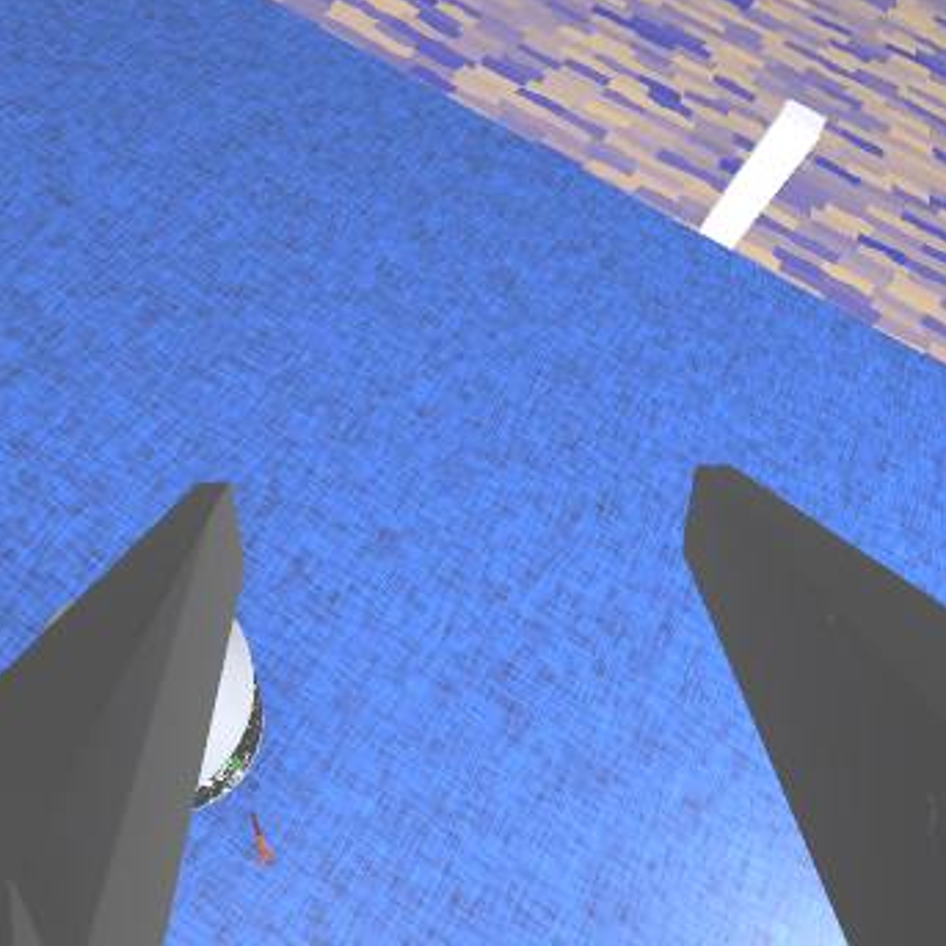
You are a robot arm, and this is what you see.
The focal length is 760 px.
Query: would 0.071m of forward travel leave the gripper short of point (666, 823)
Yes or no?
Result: Yes
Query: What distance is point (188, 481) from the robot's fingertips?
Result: Around 31.5cm
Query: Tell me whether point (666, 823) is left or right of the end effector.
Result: Right
